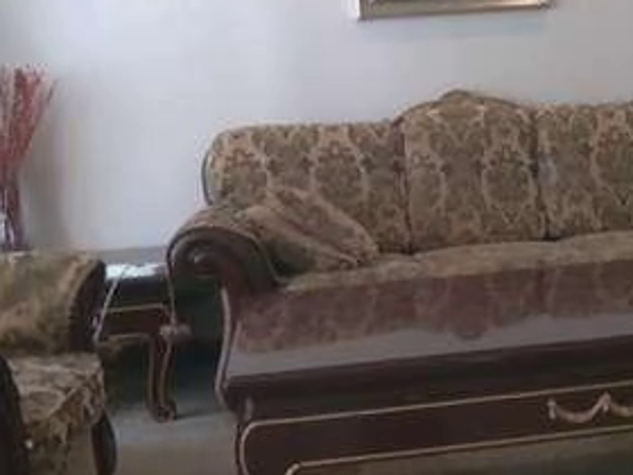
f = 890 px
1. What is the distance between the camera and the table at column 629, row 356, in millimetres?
about 1683 millimetres
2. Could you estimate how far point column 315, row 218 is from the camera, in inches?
about 118.5 inches
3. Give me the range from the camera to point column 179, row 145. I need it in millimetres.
about 3696 millimetres
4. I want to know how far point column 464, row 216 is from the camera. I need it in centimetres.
about 343.9 centimetres
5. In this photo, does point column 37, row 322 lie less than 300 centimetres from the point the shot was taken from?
yes
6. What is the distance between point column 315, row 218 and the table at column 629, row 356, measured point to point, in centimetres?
about 148.7 centimetres
